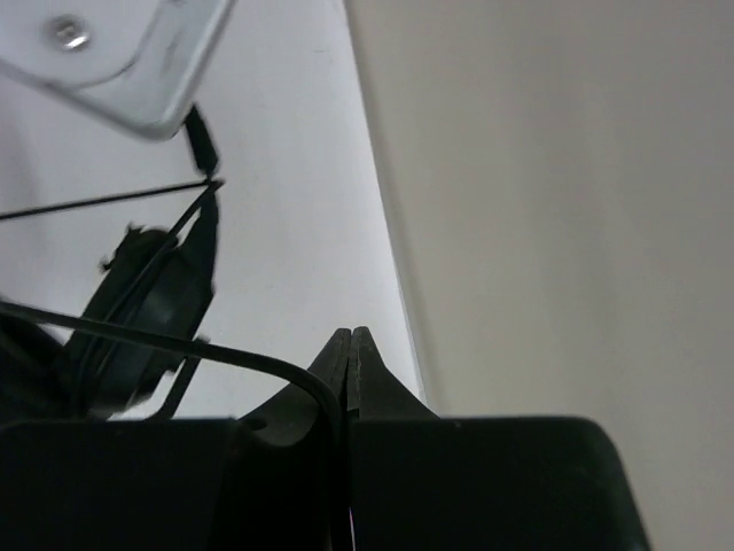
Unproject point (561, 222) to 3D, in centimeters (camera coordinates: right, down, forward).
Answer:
(21.3, -6.3, 50.2)

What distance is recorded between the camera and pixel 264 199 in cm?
53.6

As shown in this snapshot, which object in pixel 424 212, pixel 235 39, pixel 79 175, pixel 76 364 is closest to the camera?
pixel 76 364

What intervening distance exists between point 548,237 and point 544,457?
524 millimetres

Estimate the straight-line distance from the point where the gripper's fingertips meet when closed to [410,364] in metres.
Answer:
0.544

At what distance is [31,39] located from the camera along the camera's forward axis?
75 millimetres

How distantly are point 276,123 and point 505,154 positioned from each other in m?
0.278

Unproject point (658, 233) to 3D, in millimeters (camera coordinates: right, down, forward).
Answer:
(281, -44, 436)

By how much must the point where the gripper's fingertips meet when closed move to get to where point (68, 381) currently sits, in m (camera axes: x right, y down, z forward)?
(-0.132, 0.027, 0.054)

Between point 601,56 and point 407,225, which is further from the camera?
point 407,225

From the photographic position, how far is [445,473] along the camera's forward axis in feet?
0.102

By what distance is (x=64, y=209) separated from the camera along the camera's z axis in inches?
15.68

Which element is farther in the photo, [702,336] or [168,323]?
[702,336]

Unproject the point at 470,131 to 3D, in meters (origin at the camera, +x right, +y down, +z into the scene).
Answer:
(0.125, -0.181, 0.556)

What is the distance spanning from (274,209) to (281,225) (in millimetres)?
21

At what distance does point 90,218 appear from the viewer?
0.412 metres

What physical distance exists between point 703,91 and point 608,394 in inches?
12.46

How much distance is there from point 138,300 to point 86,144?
294mm

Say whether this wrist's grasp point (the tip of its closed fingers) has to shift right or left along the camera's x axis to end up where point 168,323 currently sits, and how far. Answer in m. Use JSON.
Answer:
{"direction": "left", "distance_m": 0.089}

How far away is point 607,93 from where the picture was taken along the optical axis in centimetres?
44.1

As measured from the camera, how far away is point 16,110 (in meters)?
0.382

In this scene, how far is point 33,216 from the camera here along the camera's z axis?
0.384 m

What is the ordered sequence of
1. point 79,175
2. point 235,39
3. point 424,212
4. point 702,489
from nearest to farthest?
point 79,175 < point 702,489 < point 235,39 < point 424,212

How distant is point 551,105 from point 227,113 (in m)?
0.357

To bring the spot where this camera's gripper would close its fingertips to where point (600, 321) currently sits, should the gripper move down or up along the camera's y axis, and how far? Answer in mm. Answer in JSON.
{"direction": "down", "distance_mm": 28}

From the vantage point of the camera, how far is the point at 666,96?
0.407m

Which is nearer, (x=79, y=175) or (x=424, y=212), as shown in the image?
(x=79, y=175)
